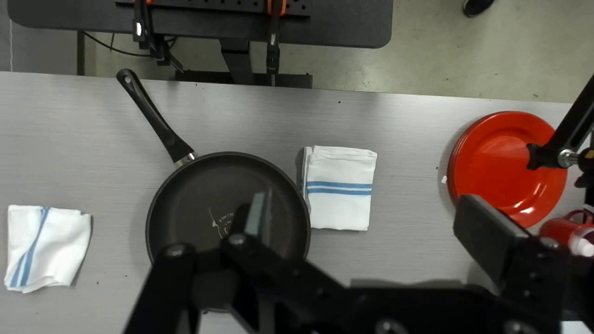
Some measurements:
Which would the camera see as farther away: the spot at (209, 61) or the spot at (224, 188)?

The spot at (209, 61)

Which would the camera see as farther away: the spot at (220, 66) or the spot at (516, 108)?

The spot at (220, 66)

Which would the camera see as farther away: the spot at (41, 134) or the spot at (397, 92)?

The spot at (397, 92)

What distance separates the spot at (418, 20) from the camera? [meters]

1.57 meters

The spot at (418, 20) to the spot at (516, 108), how far? [meters]

1.02 meters

what is distance between the spot at (220, 66) and the spot at (209, 61)
[meters]

0.06 meters

how far between the spot at (224, 188) and the spot at (41, 134)
[meters]

0.37 meters

